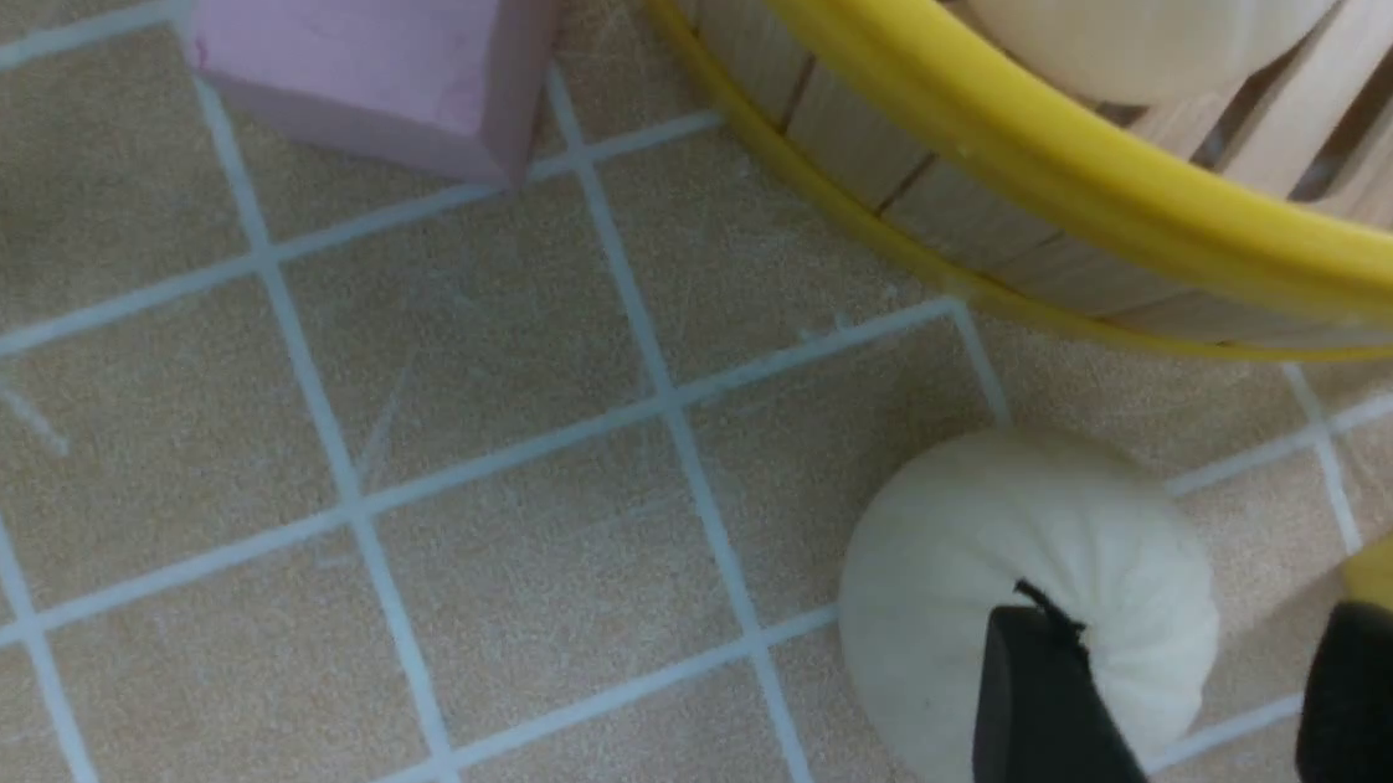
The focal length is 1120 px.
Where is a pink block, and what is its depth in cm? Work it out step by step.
Position in the image: (363, 51)
Opposite edges: (191, 14), (545, 72)
Apparent size = sqrt((545 - 191)^2 + (72 - 14)^2) = 359 px
Physical size: about 4.5 cm
Depth = focal length * physical size / apparent size = 1120 * 4.5 / 359 = 14.0 cm
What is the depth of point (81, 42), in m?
0.161
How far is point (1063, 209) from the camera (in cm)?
11.4
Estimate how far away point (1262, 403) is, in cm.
17.7
